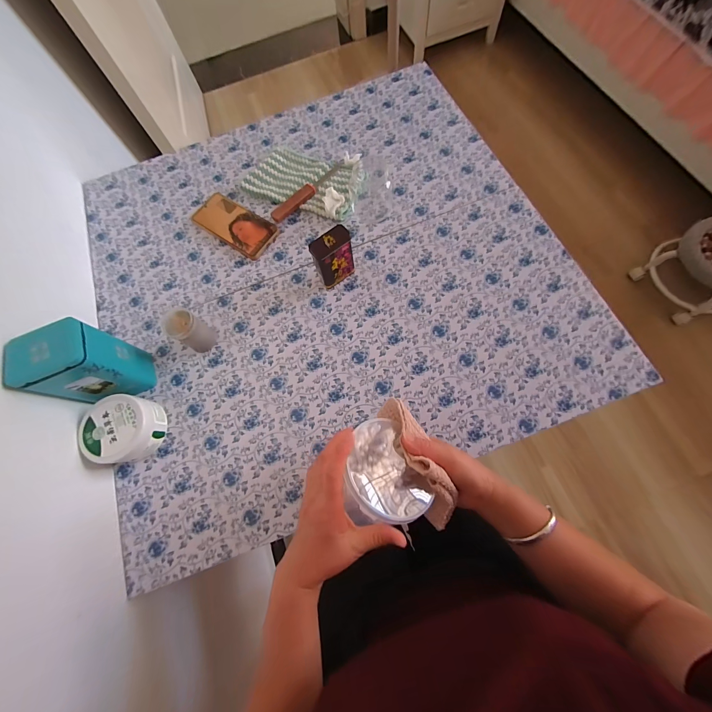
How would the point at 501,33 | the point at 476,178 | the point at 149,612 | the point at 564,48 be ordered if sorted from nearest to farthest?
the point at 149,612 → the point at 476,178 → the point at 564,48 → the point at 501,33

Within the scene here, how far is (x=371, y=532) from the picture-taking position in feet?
0.941

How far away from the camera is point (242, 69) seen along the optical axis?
168.9cm

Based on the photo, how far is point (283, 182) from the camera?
599 mm

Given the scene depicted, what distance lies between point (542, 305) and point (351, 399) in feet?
1.107

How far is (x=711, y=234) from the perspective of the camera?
93.1 cm

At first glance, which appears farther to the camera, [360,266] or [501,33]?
[501,33]

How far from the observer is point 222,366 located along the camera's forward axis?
1.620 feet

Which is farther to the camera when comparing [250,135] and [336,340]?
[250,135]

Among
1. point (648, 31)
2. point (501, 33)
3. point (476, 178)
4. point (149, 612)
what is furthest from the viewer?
point (501, 33)

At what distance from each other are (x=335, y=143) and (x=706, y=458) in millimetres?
1380

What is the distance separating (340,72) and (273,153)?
1536 mm

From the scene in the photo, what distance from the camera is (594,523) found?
864 mm

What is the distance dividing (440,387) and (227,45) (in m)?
2.502

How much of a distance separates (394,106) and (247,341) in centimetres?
59.4

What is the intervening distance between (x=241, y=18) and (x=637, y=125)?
2.141 meters

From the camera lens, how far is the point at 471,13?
150.3 cm

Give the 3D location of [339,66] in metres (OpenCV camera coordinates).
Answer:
(-0.090, -1.593, 1.685)

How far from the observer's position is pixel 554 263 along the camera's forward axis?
20.02 inches

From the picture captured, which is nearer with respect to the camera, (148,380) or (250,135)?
(148,380)

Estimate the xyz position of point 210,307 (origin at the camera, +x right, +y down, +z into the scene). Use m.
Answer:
(-0.253, -0.084, 0.531)

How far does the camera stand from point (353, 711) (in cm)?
24.1

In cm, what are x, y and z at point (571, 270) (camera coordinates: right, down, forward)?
(35.1, -13.9, 49.8)
